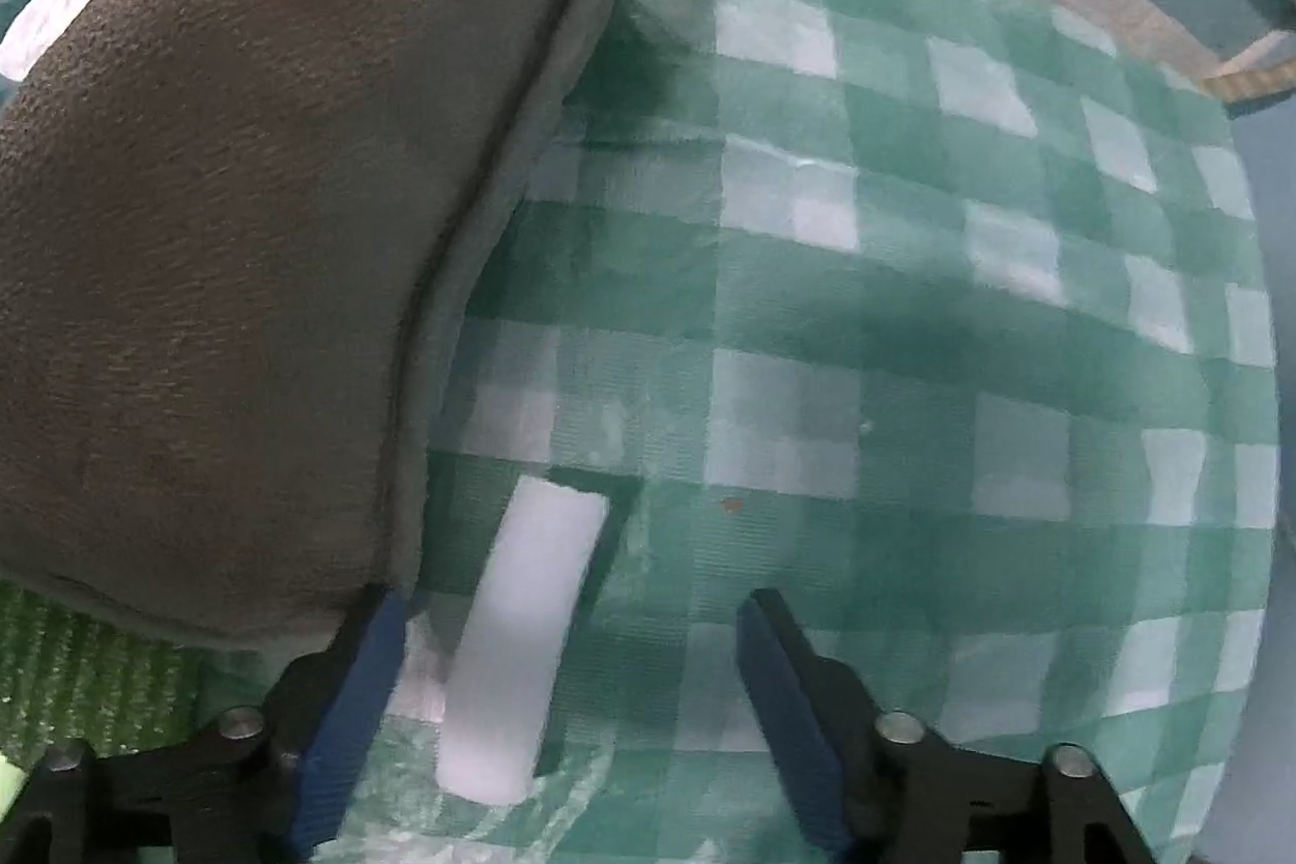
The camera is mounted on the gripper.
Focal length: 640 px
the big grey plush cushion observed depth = 0.077 m
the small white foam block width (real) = 0.021 m
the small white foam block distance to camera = 0.126 m
